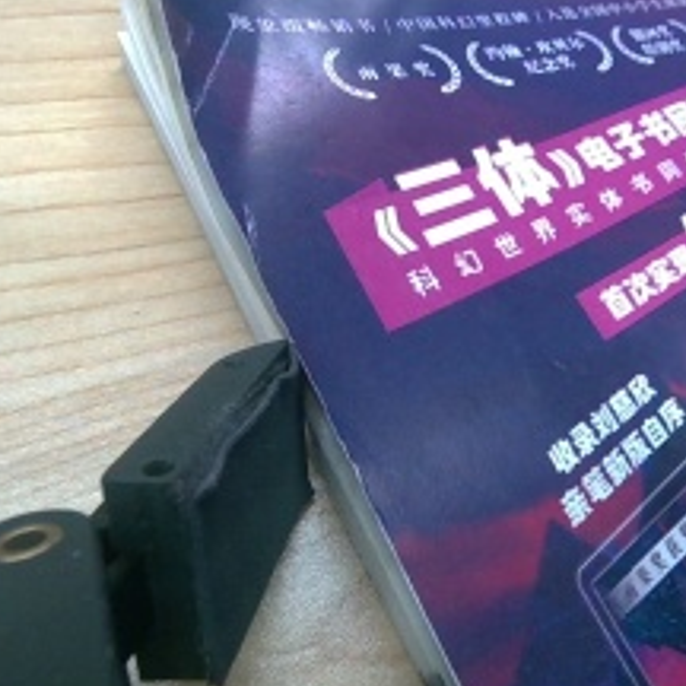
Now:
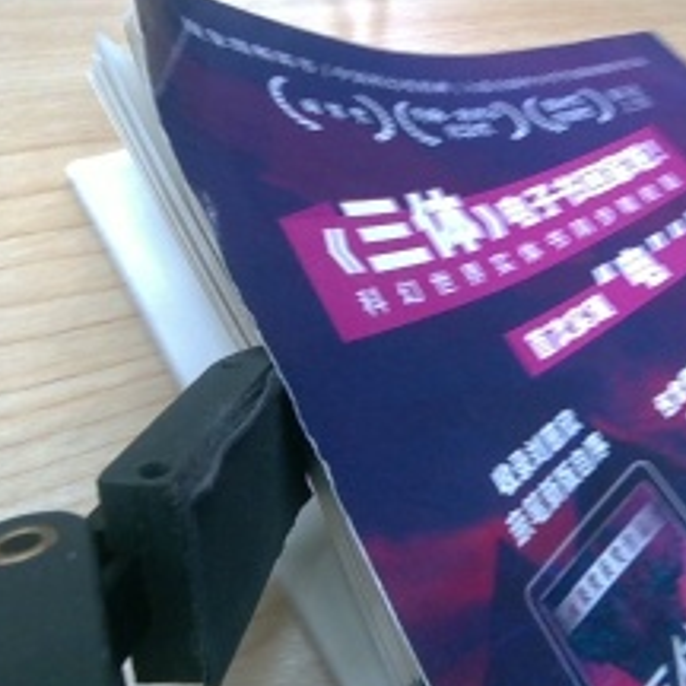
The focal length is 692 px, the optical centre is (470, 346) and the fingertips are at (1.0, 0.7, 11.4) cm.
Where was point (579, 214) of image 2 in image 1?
[666, 156]
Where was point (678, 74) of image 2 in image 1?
out of view
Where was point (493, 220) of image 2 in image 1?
[572, 166]
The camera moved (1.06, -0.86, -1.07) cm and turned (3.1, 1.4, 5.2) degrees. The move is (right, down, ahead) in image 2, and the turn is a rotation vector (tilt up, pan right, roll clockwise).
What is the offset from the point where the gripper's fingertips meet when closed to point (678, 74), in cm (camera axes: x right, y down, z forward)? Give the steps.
In image 1: out of view, so can't triangulate
Depth ≈ 21.8 cm
Right of the camera = (x − centre x) × depth / focal length = (678 − 470) × 21.8 / 692 = 6.6 cm
Down from the camera = (y − centre y) × depth / focal length = (74 − 346) × 21.8 / 692 = -8.6 cm
Offset = (right, down, depth) − fingertips = (6.6, -8.6, 21.8) − (1.0, 0.7, 11.4) = (5.6, -9.3, 10.4) cm
Would closing now pinch that exact spot? no
